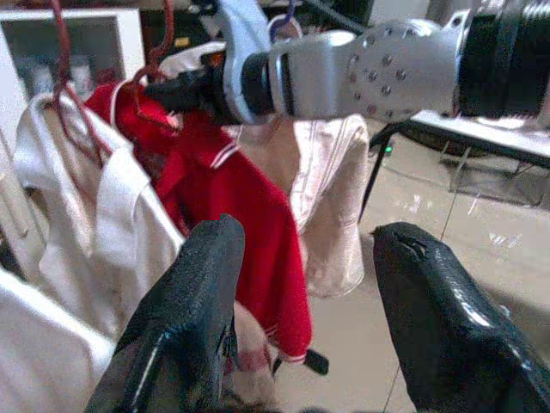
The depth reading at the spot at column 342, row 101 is 23.1 cm.
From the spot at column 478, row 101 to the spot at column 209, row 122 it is 21.5 cm.
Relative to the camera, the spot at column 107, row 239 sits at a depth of 28.8 cm.
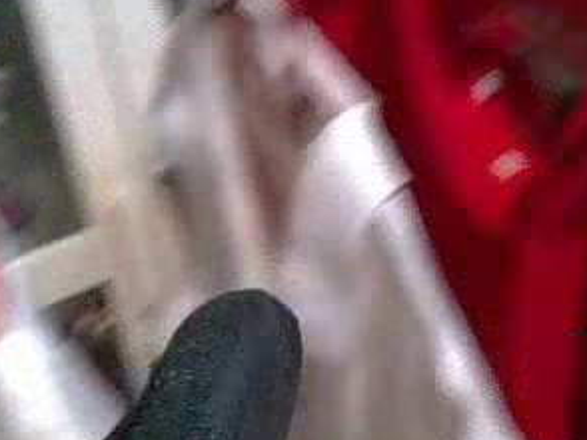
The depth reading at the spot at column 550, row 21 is 29.9 cm.
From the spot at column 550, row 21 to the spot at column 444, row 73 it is 4.8 cm.
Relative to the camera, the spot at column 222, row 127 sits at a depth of 34.4 cm.
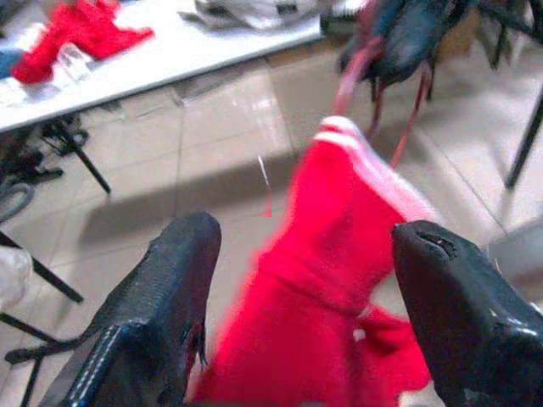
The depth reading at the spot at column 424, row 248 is 8.0 cm.
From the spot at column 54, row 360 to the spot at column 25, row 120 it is 78.3 cm.
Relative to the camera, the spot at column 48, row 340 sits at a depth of 104.8 cm.
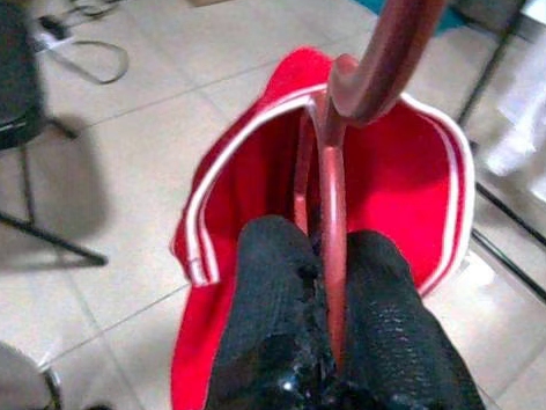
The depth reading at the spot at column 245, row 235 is 8.7 cm.
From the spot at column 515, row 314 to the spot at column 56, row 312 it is 94.4 cm.
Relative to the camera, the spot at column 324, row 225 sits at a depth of 8.0 cm.
